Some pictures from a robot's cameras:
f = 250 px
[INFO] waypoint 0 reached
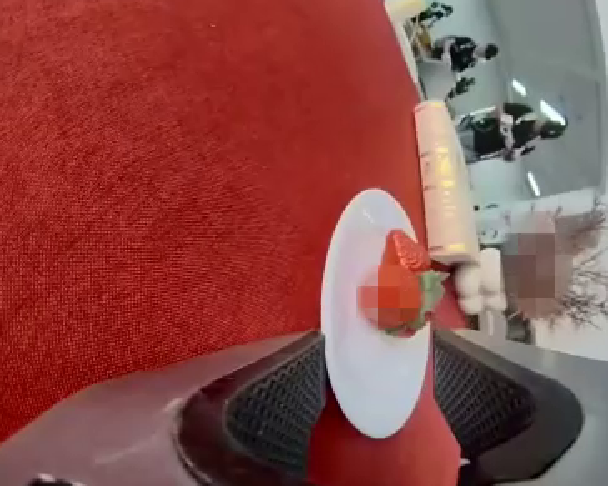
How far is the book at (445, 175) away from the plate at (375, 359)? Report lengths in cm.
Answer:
23.9
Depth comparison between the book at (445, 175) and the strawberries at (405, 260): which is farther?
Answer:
book
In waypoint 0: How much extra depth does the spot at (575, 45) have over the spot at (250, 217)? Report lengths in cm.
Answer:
109.8
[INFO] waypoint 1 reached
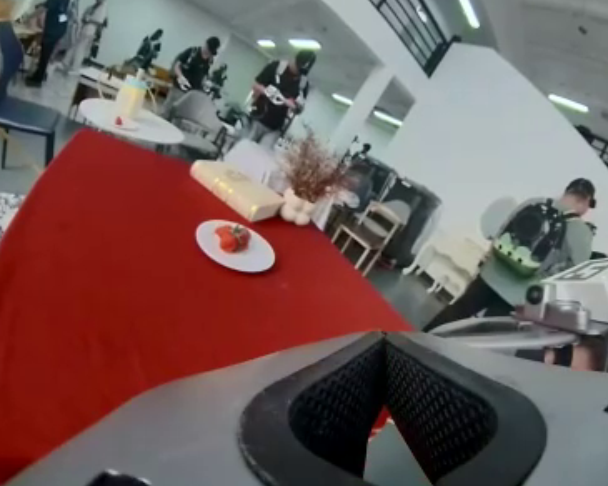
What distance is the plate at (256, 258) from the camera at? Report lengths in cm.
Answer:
50.0
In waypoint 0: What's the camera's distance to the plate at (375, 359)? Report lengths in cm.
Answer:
13.0
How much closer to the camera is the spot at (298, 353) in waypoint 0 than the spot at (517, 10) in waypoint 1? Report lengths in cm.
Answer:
197.7
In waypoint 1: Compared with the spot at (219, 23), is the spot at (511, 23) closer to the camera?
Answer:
Yes.
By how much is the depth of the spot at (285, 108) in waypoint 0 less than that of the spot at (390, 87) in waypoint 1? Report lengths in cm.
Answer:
332.2
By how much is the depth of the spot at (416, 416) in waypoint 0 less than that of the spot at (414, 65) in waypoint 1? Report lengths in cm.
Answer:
288.9
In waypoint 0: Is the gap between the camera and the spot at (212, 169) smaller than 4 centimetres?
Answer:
No.
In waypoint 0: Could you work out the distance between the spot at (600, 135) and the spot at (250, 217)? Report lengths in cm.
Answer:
364.2
